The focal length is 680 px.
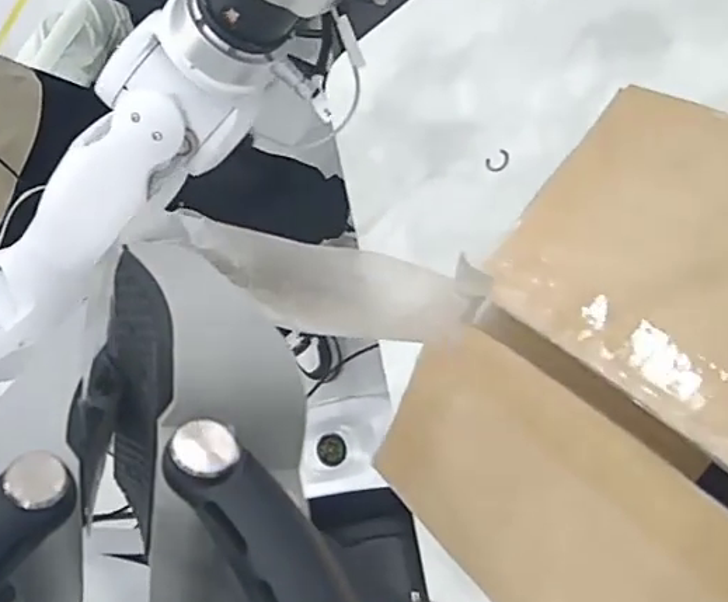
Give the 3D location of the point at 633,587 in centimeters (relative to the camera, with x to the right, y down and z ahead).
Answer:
(11.0, 12.1, 33.5)

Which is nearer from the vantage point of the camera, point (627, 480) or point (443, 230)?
point (627, 480)

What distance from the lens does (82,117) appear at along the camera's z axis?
36.88 inches

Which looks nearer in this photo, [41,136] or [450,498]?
[450,498]

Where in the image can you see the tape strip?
(359, 286)

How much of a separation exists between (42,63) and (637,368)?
139.4cm

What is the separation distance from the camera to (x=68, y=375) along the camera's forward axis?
0.094 meters

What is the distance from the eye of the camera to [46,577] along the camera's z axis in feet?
0.244

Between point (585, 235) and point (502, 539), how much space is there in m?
0.151

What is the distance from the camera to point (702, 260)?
330mm

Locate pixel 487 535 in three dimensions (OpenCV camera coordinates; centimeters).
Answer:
(5.7, 11.5, 37.0)

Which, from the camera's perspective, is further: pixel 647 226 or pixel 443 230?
pixel 443 230

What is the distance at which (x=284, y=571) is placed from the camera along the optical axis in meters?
0.071

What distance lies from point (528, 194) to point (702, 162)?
0.214 meters

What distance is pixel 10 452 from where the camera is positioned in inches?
3.20

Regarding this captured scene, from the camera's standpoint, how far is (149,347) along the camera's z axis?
0.321ft

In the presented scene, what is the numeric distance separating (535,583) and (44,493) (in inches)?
12.79

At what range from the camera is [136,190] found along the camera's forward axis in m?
0.449
